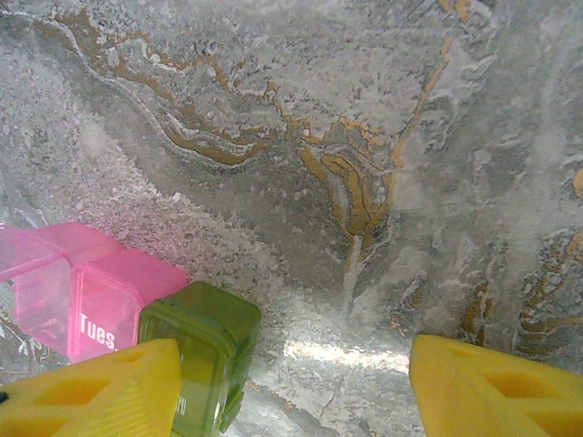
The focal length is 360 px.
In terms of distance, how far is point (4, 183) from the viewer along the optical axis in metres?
0.148

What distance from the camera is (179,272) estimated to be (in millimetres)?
117

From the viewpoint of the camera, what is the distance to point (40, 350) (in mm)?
165

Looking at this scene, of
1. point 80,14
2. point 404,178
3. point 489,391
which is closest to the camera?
point 489,391

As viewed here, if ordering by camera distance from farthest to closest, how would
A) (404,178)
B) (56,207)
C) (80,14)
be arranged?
(56,207)
(80,14)
(404,178)

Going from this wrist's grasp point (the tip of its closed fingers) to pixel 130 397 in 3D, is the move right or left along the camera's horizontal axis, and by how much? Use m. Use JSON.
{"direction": "left", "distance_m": 0.032}

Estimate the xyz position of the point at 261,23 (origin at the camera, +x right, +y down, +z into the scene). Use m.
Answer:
(-0.008, -0.050, 0.091)

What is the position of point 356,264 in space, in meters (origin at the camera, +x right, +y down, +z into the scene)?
(0.017, 0.012, 0.095)

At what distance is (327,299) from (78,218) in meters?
0.100

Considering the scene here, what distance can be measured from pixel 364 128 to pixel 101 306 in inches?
3.53

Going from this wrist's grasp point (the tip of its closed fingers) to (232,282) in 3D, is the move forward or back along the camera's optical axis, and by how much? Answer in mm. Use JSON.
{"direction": "forward", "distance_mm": 19}

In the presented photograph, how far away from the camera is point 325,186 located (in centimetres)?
9.4

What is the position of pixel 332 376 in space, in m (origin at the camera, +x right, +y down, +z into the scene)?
(0.012, 0.047, 0.106)

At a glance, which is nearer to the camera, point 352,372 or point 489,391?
point 489,391

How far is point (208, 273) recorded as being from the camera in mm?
116

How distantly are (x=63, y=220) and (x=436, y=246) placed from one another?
0.136m

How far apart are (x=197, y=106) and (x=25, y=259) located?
7.1cm

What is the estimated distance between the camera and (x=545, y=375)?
0.222 ft

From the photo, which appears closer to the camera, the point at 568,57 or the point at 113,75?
the point at 568,57

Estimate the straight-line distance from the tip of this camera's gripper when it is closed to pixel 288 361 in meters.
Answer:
0.020

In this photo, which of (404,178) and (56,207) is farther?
(56,207)

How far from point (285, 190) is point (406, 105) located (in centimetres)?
3.8

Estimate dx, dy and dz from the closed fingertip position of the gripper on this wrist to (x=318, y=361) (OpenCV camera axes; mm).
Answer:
(7, 8, 13)

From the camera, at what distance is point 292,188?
3.84 inches

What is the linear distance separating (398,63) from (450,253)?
46 mm

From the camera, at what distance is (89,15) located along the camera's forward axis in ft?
0.367

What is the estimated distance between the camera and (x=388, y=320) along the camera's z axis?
3.75 inches
